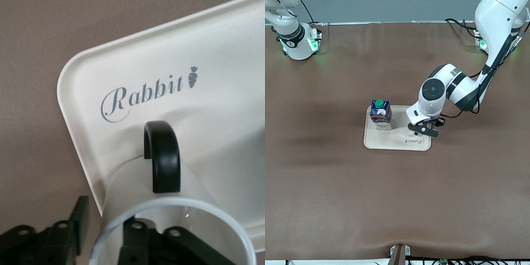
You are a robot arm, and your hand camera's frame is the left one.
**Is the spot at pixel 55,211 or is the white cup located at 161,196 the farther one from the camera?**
spot at pixel 55,211

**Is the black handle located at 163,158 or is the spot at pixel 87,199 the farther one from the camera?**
spot at pixel 87,199

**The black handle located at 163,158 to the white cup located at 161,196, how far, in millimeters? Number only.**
21

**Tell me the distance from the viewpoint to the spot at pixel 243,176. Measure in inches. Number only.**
8.1

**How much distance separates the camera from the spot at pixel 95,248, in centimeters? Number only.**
11.7

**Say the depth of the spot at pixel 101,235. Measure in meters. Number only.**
0.115

